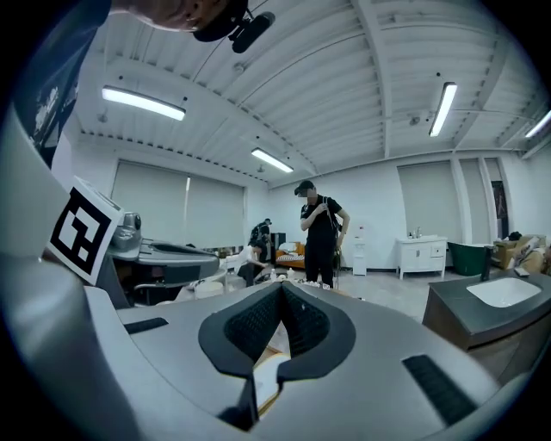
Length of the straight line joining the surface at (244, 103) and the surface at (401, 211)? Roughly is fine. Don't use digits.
Three hundred fifty-three centimetres
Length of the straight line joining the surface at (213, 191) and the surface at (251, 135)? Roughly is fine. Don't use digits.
One hundred eighty-eight centimetres
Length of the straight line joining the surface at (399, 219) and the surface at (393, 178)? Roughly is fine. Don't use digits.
Ninety-three centimetres
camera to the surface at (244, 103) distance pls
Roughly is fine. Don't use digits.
One hundred thirty-nine centimetres
